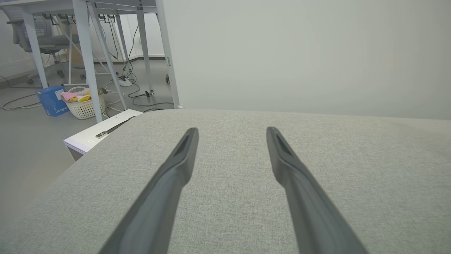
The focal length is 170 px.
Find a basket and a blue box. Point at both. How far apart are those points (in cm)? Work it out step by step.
Basket: pixel (82, 108), depth ≈ 120.4 cm
Blue box: pixel (49, 94), depth ≈ 124.2 cm
Offset in the image plane ≈ 32.3 cm
Depth offset = 124.2 − 120.4 = 3.8 cm
Straight-line distance = √(offset in the image plane² + depth offset²) = √(32.3² + 3.8²) = 32.5 cm
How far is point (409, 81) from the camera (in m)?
0.553
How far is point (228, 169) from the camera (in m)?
0.277
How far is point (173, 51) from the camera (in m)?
0.658
